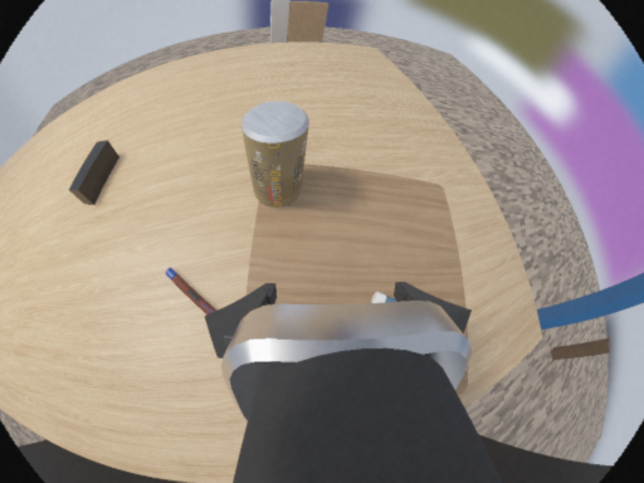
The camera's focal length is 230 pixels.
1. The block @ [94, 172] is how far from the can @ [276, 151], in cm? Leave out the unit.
34.7
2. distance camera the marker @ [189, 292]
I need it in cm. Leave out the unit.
22.5
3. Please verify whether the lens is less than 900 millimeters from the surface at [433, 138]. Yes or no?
Yes
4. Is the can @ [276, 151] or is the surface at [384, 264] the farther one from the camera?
surface at [384, 264]
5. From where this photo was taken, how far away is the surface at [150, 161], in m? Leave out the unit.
0.296
